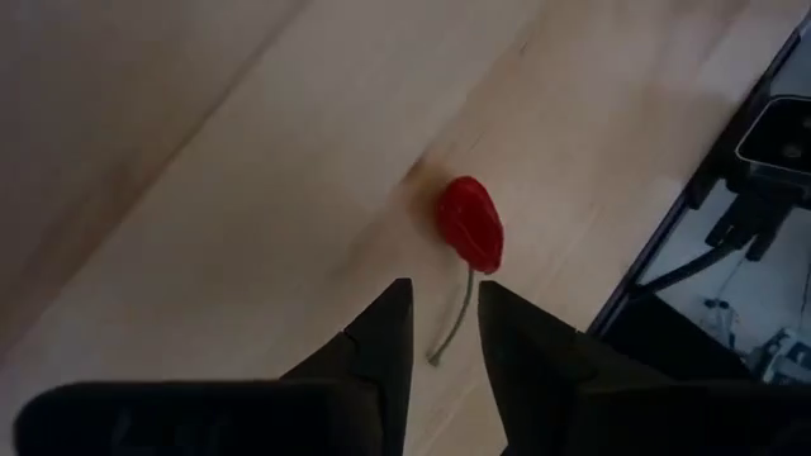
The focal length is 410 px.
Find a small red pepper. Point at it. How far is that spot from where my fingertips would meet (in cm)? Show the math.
Where the fingertips would meet: pixel (446, 303), depth ≈ 11.0 cm
Small red pepper: pixel (472, 229), depth ≈ 12.8 cm
Forward = object depth − fingertip depth = 12.8 − 11.0 = 1.8 cm
Right of the fingertips ≈ 1.0 cm
Down from the fingertips ≈ -2.0 cm
Distance = √(forward² + right² + down²) = √(1.8² + 1.0² + (-2.0)²) = 2.9 cm
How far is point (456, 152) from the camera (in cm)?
12.6
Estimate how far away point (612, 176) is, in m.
0.188
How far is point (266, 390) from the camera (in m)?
0.035
